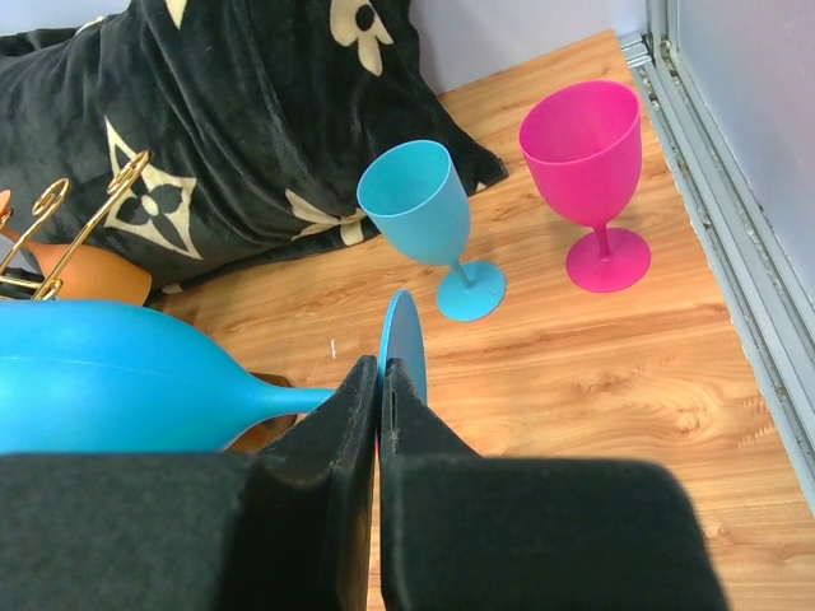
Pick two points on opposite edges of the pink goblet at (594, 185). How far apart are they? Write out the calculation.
True size ≈ 7.0 cm
Opposite edges: (538, 190), (637, 183)
Size in the image = sqrt((637 - 538)^2 + (190 - 183)^2) = 99 px
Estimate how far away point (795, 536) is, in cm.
30.5
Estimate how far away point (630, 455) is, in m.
0.368
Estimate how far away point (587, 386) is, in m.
0.410
